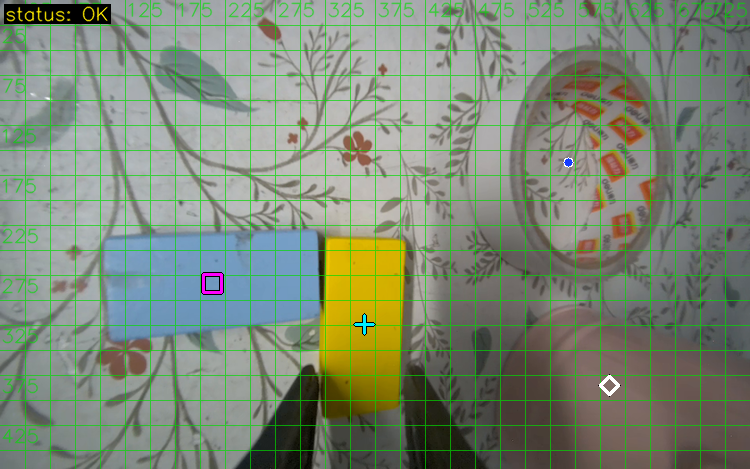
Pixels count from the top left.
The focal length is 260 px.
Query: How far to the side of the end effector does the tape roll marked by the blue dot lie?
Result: 0.107 metres right, more or less.
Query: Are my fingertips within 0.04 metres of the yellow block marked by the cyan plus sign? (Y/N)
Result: Y
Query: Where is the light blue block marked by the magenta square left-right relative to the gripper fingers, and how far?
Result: Should be 0.048 metres left.
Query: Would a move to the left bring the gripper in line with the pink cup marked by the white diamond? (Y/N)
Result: N
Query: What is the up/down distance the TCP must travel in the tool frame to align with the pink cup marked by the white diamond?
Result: Around 0.004 metres down, I think.
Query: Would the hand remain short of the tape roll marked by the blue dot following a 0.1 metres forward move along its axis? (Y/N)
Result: N
